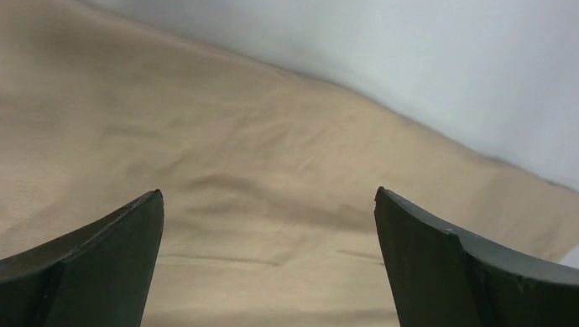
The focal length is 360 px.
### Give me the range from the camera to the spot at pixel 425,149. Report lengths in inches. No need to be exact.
12 inches

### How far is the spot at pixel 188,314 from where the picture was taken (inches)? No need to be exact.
10 inches

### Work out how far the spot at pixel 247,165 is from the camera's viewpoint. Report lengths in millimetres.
228 millimetres

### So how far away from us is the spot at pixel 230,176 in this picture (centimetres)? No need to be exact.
22 centimetres

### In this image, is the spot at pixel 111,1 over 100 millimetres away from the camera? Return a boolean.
True

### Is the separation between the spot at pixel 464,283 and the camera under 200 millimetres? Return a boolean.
True

